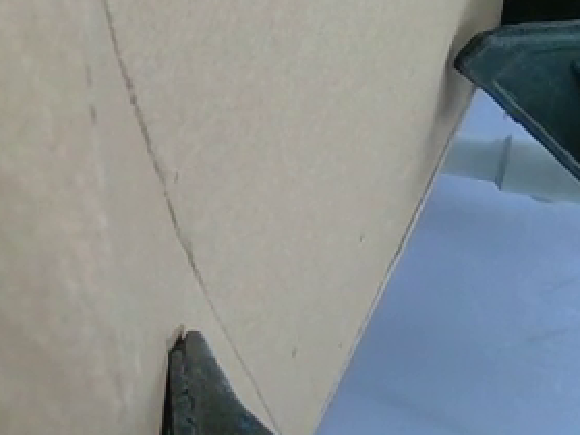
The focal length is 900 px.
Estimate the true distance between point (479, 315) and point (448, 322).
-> 2.9 centimeters
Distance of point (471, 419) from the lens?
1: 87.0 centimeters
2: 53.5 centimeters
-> 1
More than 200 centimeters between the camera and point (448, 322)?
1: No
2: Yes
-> 1
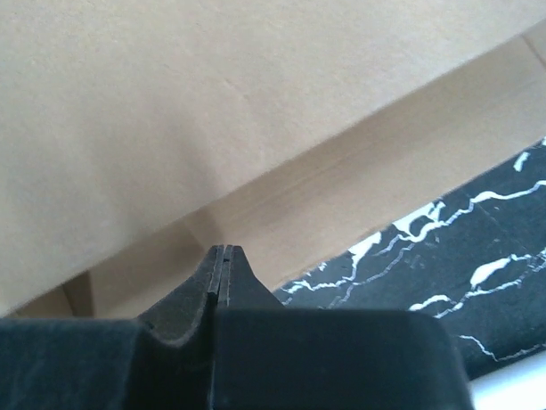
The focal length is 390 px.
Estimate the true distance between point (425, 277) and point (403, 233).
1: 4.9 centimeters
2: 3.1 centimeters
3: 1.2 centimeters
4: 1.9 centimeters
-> 2
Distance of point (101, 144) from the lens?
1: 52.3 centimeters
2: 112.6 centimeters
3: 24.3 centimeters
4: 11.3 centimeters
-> 4
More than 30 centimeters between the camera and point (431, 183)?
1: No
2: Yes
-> 1
